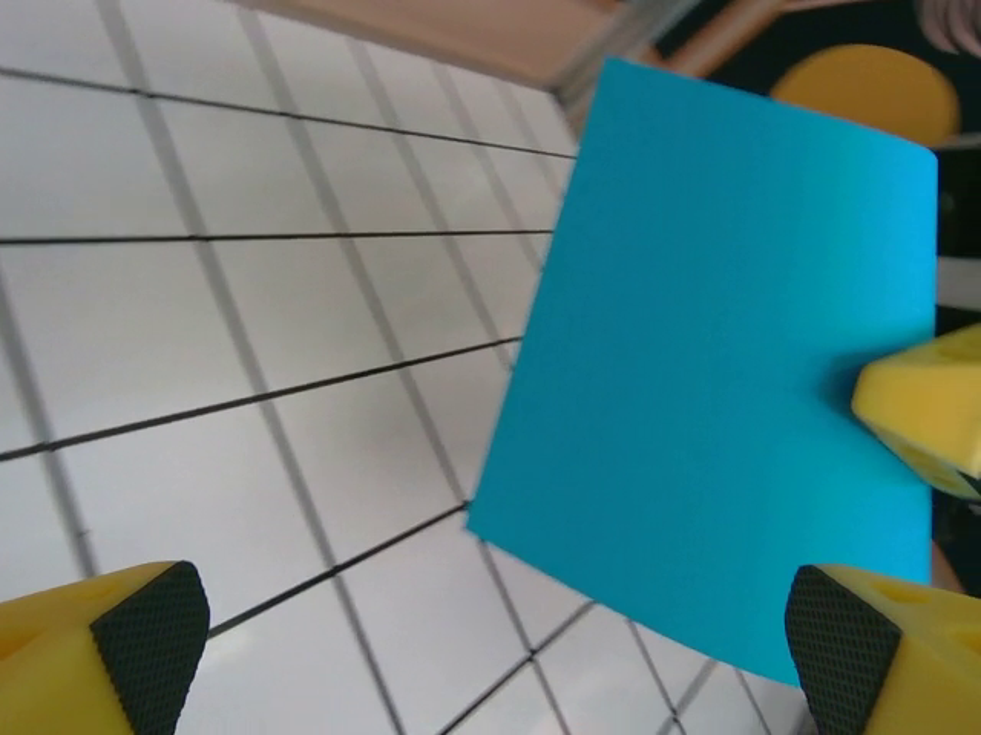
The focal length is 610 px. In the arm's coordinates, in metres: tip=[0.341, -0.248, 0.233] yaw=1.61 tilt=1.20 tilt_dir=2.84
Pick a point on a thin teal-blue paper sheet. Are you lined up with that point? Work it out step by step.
Thin teal-blue paper sheet: at (682, 458)
Where the gripper would land if lowered vertically: (123, 708)
Gap right in the image: about 0.103 m
Gap up in the image: about 0.065 m
Image right, in the arm's axes = (cos(yaw), sin(yaw)) = (cos(1.61), sin(1.61)) = (-0.039, 0.999)
Image up, in the arm's axes = (-sin(yaw), cos(yaw)) = (-0.999, -0.039)
Move = gap right * image right + gap up * image up = 0.103 * (-0.039, 0.999) + 0.065 * (-0.999, -0.039) = (-0.069, 0.100) m
Target = tip + move = (0.341, -0.248) + (-0.069, 0.100) = (0.272, -0.148) m
Distance to move = sqrt((-0.069)^2 + 0.100^2) = 0.121 m
Lined up (within 0.02 m)? 0.121 >= 0.02, so no
